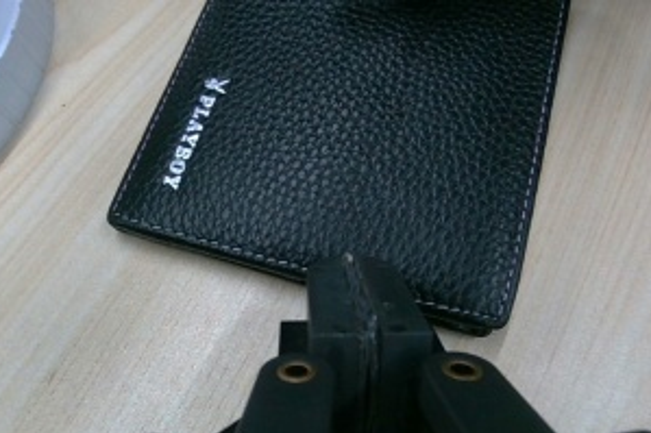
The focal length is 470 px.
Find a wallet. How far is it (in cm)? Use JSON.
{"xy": [345, 138], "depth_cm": 12.1}
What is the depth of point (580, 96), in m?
0.14
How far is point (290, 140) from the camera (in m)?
0.12
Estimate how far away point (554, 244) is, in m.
0.12
